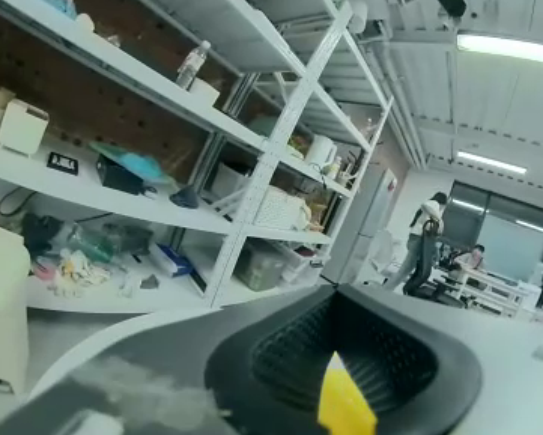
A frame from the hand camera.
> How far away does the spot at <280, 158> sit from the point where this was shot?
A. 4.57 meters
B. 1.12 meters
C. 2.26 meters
B.
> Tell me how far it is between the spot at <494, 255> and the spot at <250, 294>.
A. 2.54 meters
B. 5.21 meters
B.
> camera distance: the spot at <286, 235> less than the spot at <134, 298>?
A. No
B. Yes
A.
